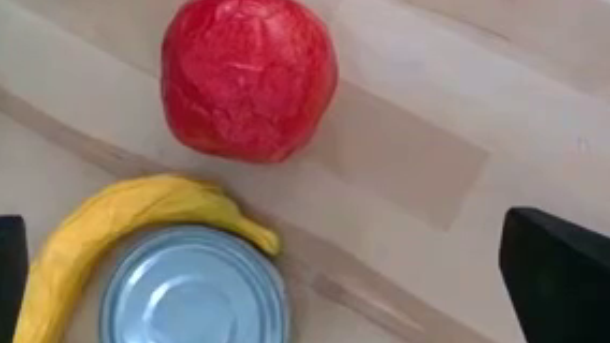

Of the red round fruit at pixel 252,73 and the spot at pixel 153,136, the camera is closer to the red round fruit at pixel 252,73.
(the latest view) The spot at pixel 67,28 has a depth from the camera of fourteen inches.
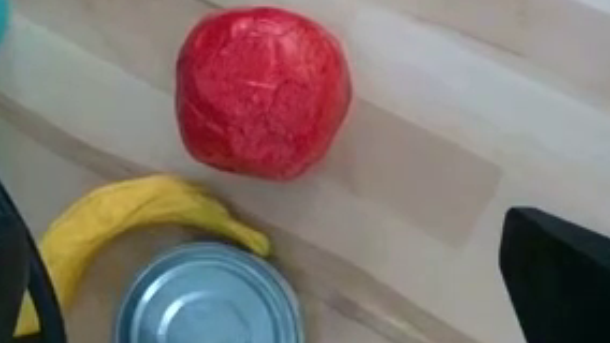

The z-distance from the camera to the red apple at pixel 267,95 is eleven inches.
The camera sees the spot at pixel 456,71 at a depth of fourteen inches.
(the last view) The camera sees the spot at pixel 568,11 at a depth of fourteen inches.
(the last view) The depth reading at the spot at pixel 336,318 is thirteen inches.
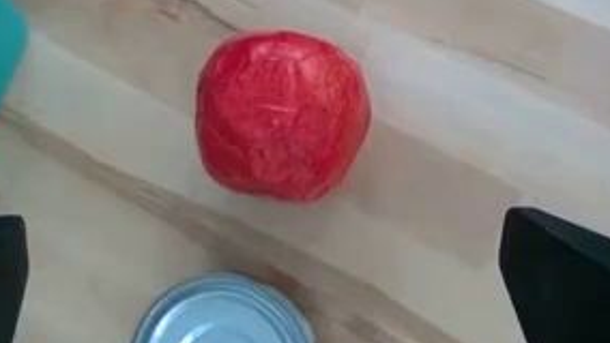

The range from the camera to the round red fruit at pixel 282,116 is eleven inches.
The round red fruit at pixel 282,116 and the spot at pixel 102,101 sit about five inches from each other.
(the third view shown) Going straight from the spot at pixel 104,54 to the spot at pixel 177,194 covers four inches.
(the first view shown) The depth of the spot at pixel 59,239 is twelve inches.
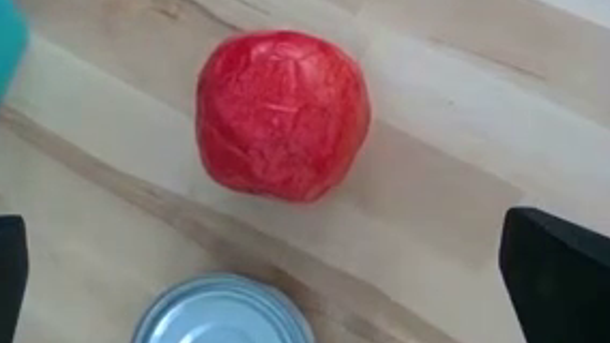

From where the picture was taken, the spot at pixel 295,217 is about fourteen inches away.
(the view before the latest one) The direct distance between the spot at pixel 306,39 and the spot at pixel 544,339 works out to eight inches.
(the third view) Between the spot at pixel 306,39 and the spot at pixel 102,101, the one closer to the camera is the spot at pixel 306,39.
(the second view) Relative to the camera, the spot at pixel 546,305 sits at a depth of four inches.
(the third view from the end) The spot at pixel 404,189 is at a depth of thirteen inches.
